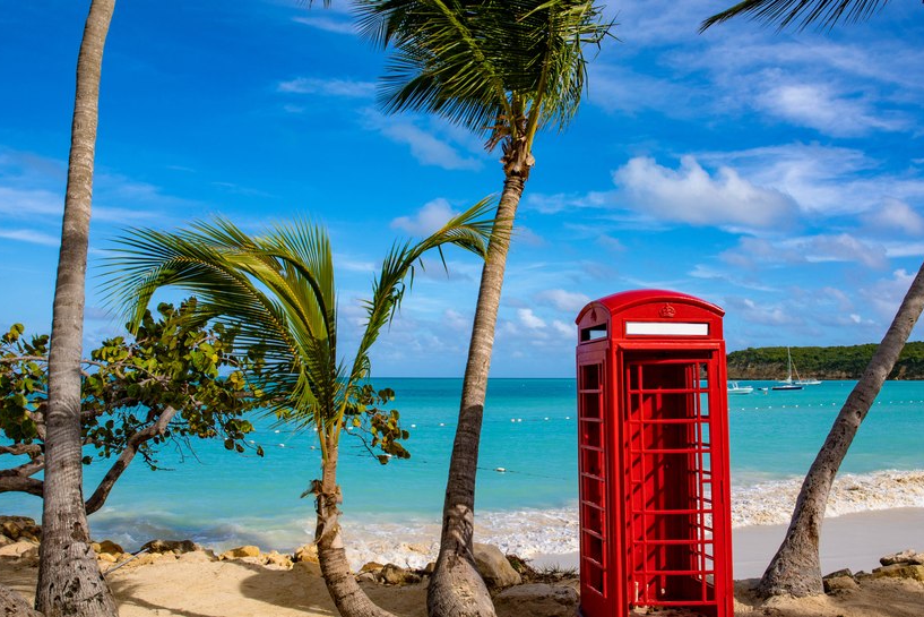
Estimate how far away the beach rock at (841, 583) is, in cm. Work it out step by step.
Edges: (824, 589), (857, 581)
True span ≈ 32.4 cm
Span in the image = √((857 − 824)² + (589 − 581)²) = 34 px
Focal length ≈ 780 px
Distance = focal length × true span ÷ span in the image = 780 × 32.4 ÷ 34 = 743.3 cm
